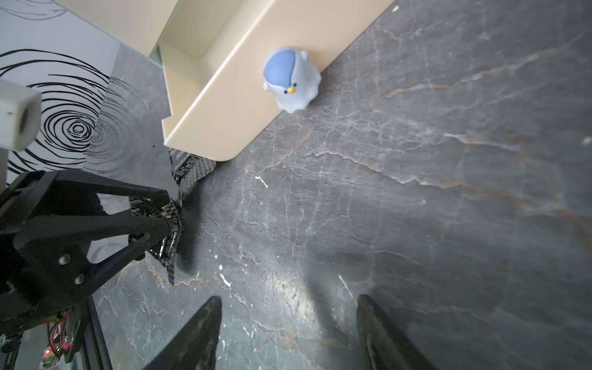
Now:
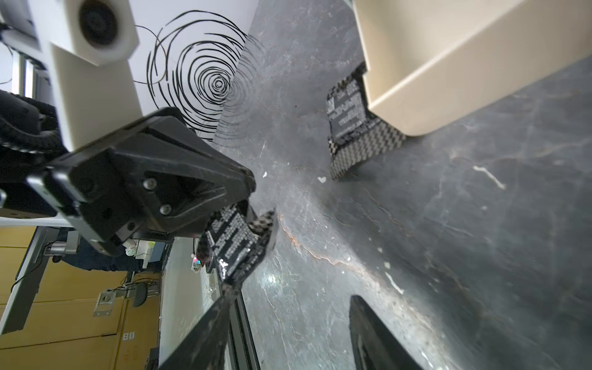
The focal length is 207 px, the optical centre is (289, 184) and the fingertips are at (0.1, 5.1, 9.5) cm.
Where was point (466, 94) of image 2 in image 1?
[234, 130]
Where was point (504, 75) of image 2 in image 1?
[248, 118]
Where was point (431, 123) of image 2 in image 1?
[228, 151]
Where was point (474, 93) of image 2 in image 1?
[239, 129]
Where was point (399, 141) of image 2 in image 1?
[212, 167]
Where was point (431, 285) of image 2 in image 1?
[243, 270]
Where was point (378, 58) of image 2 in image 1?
[183, 106]
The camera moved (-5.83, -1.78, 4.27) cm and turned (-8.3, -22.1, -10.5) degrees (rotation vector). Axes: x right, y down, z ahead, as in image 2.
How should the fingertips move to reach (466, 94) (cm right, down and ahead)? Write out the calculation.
In image 1: (234, 130)
Lens distortion: small
With the camera's turn undone = (234, 130) rotated by (8.3, 22.1, 10.5) degrees = (328, 95)
Parallax in x = 328 - 466 = -138 px
Pixels from centre = 328 - 289 = 39 px
Depth = (focal length · move right - pixels from centre · move ahead) / parallax = (207 · (-5.83) - 39 · 4.27) / (-138) = (-1206.81 - 166.53) / (-138) = -1373.34 / (-138) = 10.0 cm
Right of the camera ≈ 8.6 cm
Down from the camera ≈ -4.0 cm
Offset = (right, down, depth) - fingertips = (8.6, -4.0, 10.0) - (0.1, 5.1, 9.5) = (8.5, -9.1, 0.5) cm
Between the fingers? no
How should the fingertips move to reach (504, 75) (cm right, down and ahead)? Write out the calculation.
In image 1: (248, 118)
Lens distortion: small
With the camera's turn undone = (248, 118) rotated by (8.3, 22.1, 10.5) degrees = (345, 83)
Parallax in x = 345 - 504 = -159 px
Pixels from centre = 345 - 289 = 56 px
Depth = (focal length · move right - pixels from centre · move ahead) / parallax = (207 · (-5.83) - 56 · 4.27) / (-159) = (-1206.81 - 239.12) / (-159) = -1445.93 / (-159) = 9.1 cm
Right of the camera ≈ 9.5 cm
Down from the camera ≈ -4.5 cm
Offset = (right, down, depth) - fingertips = (9.5, -4.5, 9.1) - (0.1, 5.1, 9.5) = (9.4, -9.6, -0.4) cm
Between the fingers? no
